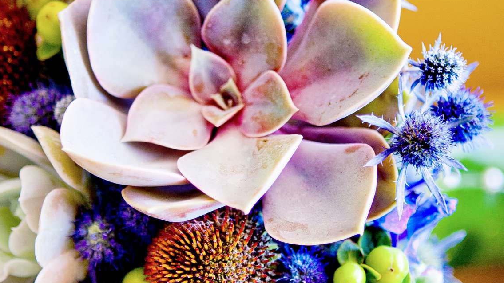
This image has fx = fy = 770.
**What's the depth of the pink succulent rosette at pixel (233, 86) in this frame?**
around 9.5 in

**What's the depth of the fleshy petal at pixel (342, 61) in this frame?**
around 8.8 in

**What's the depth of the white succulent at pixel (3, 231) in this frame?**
around 9.4 in

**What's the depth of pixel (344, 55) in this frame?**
around 8.8 in

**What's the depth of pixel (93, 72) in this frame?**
around 9.3 in

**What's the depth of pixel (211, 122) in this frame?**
around 9.3 in

